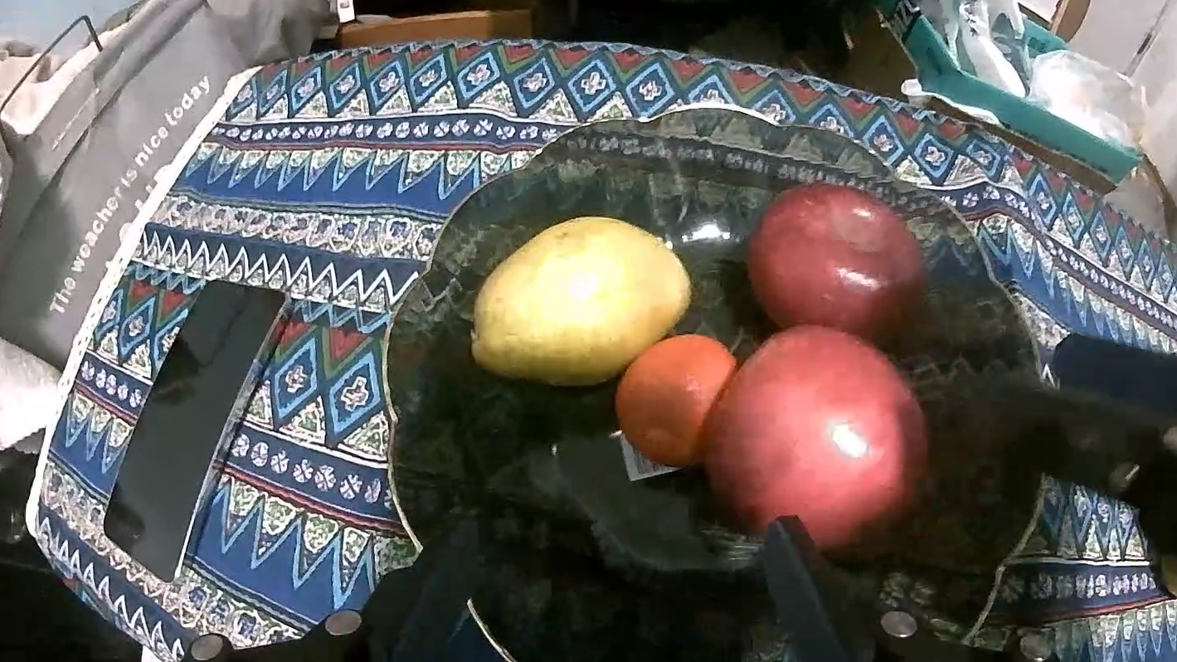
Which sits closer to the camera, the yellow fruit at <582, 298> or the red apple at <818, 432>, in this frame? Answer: The nearer one is the red apple.
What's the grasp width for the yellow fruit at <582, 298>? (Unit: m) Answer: That'd be about 0.074 meters.
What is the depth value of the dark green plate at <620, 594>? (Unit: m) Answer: Close to 0.169 meters.
